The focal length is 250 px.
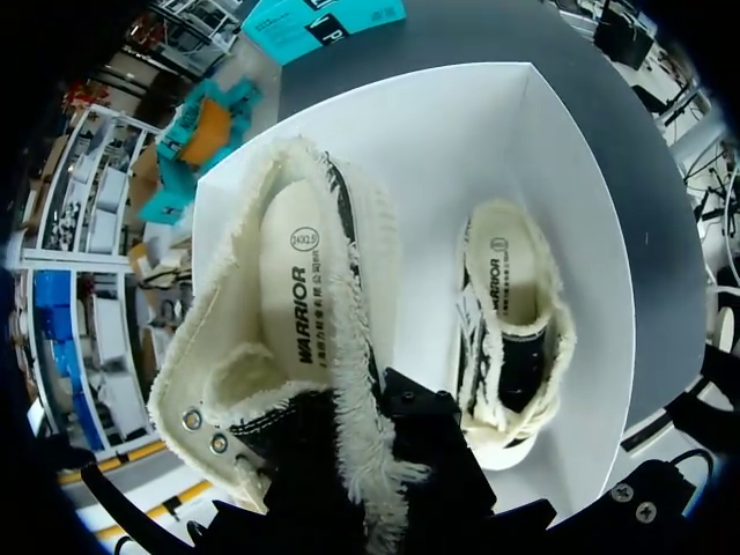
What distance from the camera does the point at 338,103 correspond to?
0.134 metres

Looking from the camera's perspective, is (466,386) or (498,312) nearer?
(466,386)

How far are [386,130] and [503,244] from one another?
0.144 meters

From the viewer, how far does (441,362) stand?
23.7cm

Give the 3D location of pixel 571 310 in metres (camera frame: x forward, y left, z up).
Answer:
(0.165, -0.171, -0.022)

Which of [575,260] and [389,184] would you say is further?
[389,184]

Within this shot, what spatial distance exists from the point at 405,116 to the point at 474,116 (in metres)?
0.062

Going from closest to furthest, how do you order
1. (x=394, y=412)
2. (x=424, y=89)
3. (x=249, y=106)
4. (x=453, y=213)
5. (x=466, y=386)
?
1. (x=394, y=412)
2. (x=424, y=89)
3. (x=466, y=386)
4. (x=453, y=213)
5. (x=249, y=106)

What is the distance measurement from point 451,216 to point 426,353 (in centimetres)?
14.3

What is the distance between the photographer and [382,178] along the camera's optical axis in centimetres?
25.3

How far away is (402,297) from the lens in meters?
0.250

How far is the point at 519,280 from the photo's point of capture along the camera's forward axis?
0.653ft

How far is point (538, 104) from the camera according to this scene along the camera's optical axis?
0.381ft

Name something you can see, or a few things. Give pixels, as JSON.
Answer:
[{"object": "cream shoe", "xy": [289, 312]}]

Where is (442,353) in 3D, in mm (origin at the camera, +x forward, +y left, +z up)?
(237, -67, -69)

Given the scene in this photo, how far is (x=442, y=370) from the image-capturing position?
0.236m

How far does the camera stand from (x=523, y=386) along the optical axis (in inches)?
5.89

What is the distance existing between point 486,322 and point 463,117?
0.166 m
